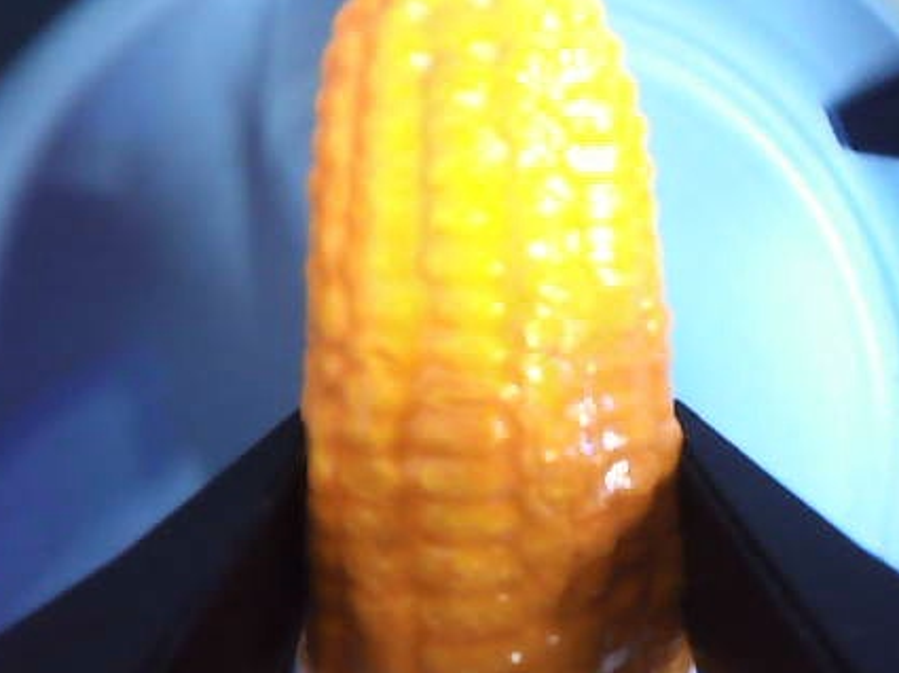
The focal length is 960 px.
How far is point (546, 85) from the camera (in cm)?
9.4
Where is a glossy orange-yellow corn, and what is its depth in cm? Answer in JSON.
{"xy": [491, 329], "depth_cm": 8.8}
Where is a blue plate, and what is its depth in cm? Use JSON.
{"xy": [859, 329], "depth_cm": 23.1}
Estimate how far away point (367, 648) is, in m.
0.091
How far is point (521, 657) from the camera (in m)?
0.087
